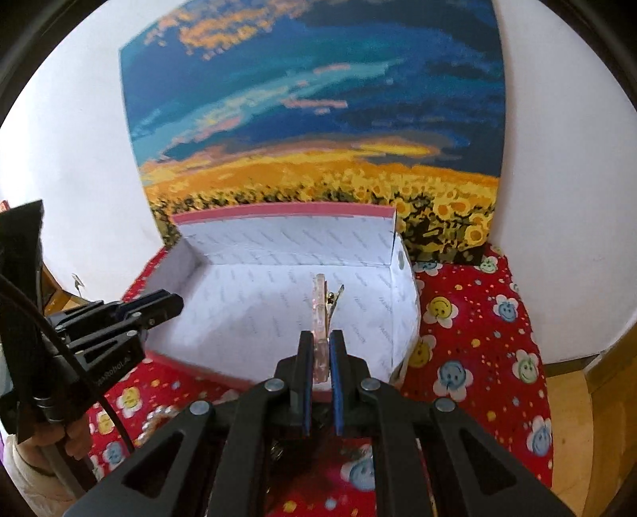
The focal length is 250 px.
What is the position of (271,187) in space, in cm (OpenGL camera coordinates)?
(-5.6, 10.2, -26.8)

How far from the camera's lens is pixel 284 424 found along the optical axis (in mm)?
64

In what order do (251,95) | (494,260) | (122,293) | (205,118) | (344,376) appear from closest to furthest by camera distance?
(344,376) → (251,95) → (205,118) → (494,260) → (122,293)

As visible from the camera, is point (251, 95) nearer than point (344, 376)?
No

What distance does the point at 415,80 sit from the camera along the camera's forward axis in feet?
0.53

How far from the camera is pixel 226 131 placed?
0.757 feet

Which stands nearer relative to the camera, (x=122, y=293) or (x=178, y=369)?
(x=178, y=369)

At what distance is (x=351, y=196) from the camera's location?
0.26 meters

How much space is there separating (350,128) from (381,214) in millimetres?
93

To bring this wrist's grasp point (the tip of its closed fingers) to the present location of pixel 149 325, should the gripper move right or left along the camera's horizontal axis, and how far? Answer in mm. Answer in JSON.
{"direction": "left", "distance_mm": 121}

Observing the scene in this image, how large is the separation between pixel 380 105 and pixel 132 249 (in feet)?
2.05

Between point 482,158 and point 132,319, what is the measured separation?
33.7cm

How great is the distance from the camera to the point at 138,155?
0.862 ft

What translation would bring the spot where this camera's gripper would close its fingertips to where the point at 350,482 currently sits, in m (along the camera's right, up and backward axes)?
(0.021, -0.115, -0.001)

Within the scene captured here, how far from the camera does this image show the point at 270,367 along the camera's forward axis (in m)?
0.21

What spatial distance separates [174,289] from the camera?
0.28 metres

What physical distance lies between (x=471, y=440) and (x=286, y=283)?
25.0 cm

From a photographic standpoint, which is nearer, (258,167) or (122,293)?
(258,167)

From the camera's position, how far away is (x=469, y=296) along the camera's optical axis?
23.5 centimetres

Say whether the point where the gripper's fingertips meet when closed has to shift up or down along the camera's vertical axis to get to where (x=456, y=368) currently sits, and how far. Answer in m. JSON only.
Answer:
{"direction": "down", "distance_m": 0.046}

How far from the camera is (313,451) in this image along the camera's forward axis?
0.15 metres

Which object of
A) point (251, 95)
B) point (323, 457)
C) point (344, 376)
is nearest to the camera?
point (344, 376)

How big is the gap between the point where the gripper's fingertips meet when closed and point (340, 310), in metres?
0.12

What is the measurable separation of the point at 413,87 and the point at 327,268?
224 millimetres

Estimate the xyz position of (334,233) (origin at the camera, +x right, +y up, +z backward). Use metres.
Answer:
(0.015, 0.045, -0.257)

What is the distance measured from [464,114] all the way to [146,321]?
0.32 m

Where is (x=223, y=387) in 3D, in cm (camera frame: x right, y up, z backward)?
(-8.9, -10.3, -19.6)
